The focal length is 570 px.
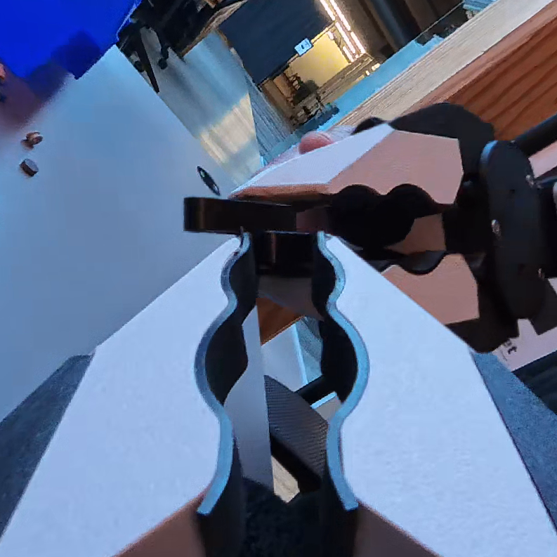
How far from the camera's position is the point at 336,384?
0.351 feet

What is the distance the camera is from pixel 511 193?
0.229 m

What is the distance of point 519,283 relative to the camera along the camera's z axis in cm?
22.5

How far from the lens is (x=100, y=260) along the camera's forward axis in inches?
11.39

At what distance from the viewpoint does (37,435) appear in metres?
0.080

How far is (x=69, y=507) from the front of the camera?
0.070 meters

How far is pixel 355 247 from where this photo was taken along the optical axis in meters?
0.224

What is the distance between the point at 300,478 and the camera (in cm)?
47.3
